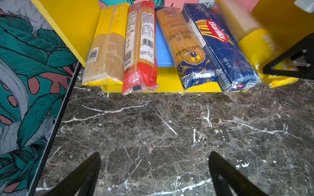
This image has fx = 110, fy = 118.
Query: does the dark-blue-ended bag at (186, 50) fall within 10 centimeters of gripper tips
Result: No
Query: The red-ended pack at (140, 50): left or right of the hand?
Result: Left
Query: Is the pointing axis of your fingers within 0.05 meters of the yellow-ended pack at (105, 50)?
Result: No
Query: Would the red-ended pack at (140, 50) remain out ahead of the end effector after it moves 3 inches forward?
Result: Yes
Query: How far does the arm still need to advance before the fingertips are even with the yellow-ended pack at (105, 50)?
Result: Roughly 0.195 meters
